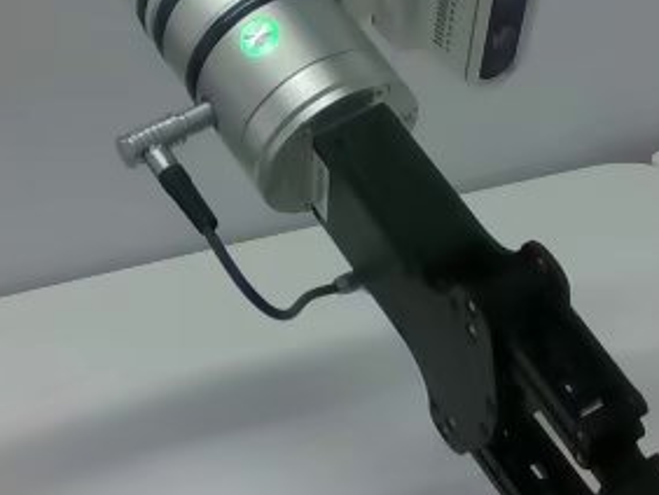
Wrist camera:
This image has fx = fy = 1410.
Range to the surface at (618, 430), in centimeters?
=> about 38.4 cm
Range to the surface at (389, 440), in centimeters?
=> about 57.7 cm
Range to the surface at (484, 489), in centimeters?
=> about 52.7 cm
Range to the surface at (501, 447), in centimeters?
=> about 42.8 cm
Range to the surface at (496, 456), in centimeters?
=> about 43.1 cm
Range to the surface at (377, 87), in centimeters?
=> about 45.8 cm
